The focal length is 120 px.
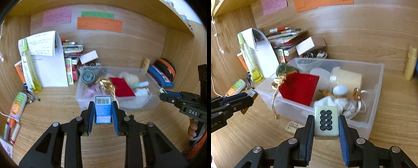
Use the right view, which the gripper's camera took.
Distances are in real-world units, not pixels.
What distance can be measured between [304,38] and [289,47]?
7.4cm

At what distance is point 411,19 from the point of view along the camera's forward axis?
19.8 cm

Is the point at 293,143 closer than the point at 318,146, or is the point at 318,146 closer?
the point at 293,143

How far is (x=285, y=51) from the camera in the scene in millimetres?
360

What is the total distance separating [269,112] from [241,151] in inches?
5.30

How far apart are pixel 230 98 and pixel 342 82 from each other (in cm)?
22.1

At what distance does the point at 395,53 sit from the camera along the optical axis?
0.932 ft

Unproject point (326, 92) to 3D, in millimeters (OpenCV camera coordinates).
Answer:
(24, 18, 241)

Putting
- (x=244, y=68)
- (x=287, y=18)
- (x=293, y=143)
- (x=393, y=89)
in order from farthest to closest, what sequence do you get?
1. (x=244, y=68)
2. (x=287, y=18)
3. (x=393, y=89)
4. (x=293, y=143)

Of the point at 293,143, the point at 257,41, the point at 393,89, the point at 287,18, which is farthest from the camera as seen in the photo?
the point at 287,18

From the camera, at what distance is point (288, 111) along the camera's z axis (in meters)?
0.22

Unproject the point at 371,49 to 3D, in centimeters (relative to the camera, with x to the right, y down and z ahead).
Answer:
(17.3, -11.1, 32.1)

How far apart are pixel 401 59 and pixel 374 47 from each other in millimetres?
96

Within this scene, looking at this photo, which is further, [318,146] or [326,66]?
[326,66]

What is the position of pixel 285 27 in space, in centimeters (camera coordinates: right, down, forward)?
(-12.1, -23.0, 42.5)

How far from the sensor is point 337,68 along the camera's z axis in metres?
0.25

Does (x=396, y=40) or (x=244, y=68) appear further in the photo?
(x=244, y=68)

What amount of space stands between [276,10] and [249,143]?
0.47 metres

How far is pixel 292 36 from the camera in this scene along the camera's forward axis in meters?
0.35

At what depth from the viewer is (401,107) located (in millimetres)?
202

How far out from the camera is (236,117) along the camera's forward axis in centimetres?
30.2

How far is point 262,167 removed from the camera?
55 millimetres

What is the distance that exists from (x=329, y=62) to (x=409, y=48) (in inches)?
8.89
